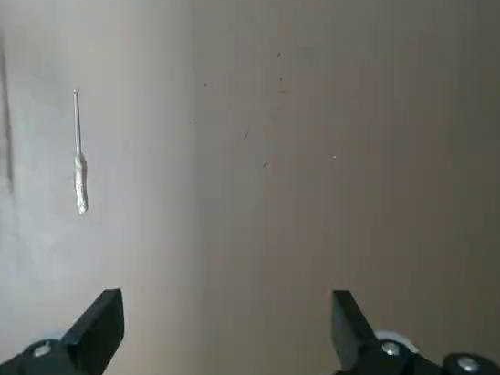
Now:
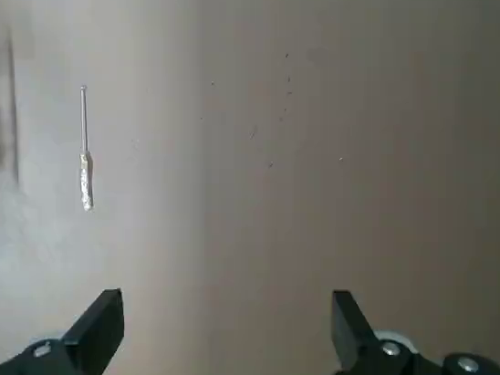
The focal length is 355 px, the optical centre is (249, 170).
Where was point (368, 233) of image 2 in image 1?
[363, 231]
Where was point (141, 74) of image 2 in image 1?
[134, 76]
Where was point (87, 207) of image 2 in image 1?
[82, 210]
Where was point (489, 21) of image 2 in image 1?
[480, 17]
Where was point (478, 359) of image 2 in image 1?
on the gripper
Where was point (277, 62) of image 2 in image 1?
[269, 62]
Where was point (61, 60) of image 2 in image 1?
[53, 64]
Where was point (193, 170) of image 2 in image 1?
[187, 171]
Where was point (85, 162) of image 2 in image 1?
[79, 165]
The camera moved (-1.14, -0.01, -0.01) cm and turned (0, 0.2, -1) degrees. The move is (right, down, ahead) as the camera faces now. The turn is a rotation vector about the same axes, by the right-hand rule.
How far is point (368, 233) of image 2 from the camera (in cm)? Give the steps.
Match in image 1: (363, 231)
Lens distortion: small
Without the rotation = (363, 231) rotated by (0, -0.2, 1) degrees = (361, 233)
Parallax in x = 361 − 368 = -7 px, too small to triangulate
Estimated depth ≈ 58.2 cm
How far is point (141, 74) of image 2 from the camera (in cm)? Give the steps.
Match in image 1: (134, 76)
Lens distortion: small
Without the rotation = (134, 76) rotated by (0, -0.2, 1) degrees = (134, 74)
Parallax in x = 134 − 141 = -7 px, too small to triangulate
Estimated depth ≈ 54.6 cm
